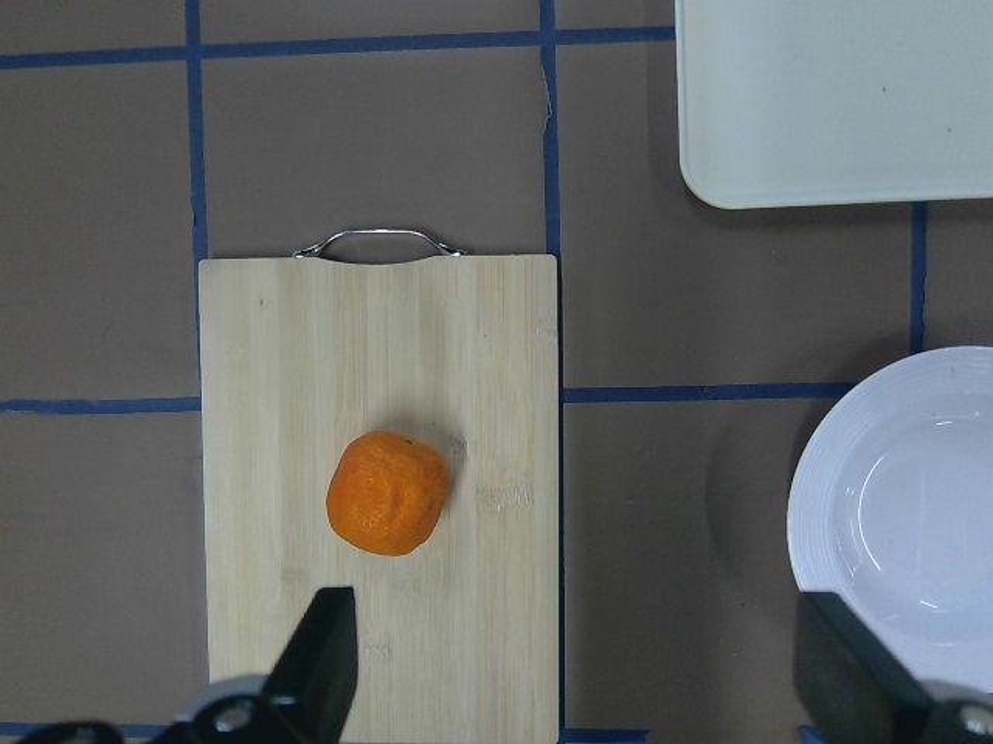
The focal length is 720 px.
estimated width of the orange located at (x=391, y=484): 6.8 cm
